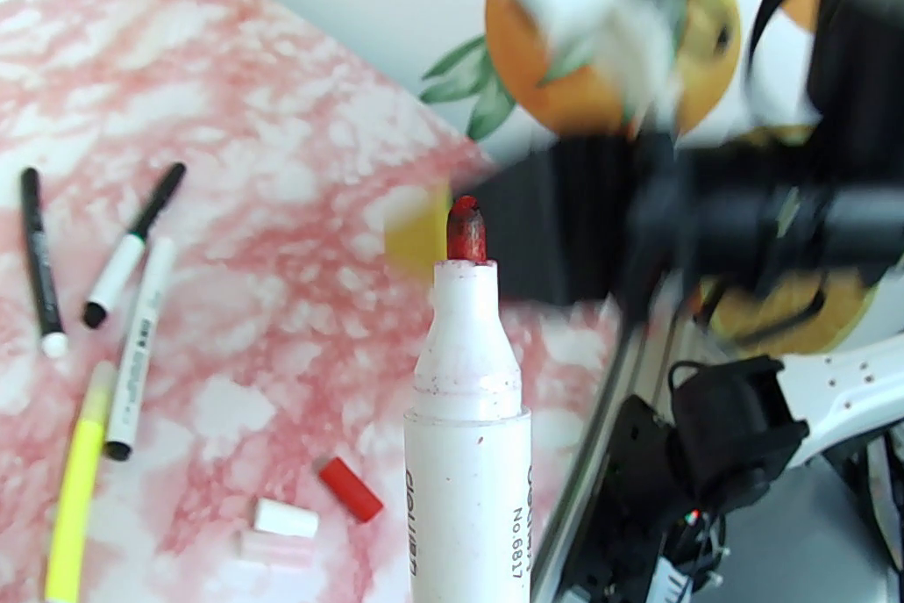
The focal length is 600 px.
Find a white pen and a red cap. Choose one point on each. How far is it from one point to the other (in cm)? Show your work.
White pen: at (161, 254), depth ~ 31.7 cm
Red cap: at (349, 489), depth ~ 30.9 cm
Offset in the image plane ~ 17.9 cm
Depth offset = 31.7 - 30.9 = 0.8 cm
Total distance = sqrt(offset in the image plane**2 + depth offset**2) = sqrt(17.9**2 + 0.8**2) = 17.9 cm
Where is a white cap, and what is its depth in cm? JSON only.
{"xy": [274, 517], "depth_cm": 27.6}
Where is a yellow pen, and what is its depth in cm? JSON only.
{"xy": [68, 539], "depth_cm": 20.8}
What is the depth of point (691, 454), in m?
0.355
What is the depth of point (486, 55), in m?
0.588
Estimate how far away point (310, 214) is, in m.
0.422
